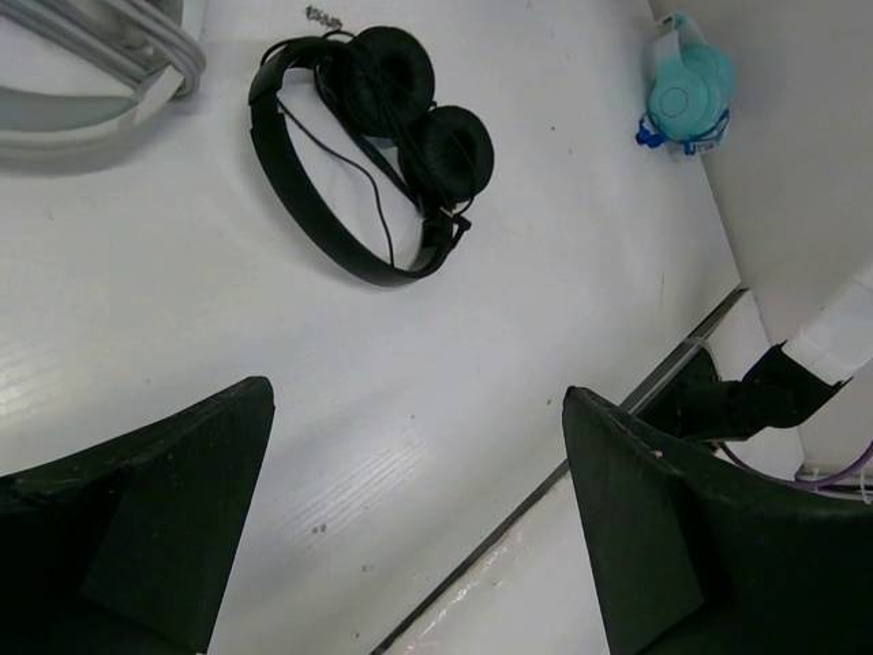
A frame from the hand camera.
the headphones at pixel (374, 78) width estimate - 16.1 cm
the headphones at pixel (374, 78) depth - 33.6 cm
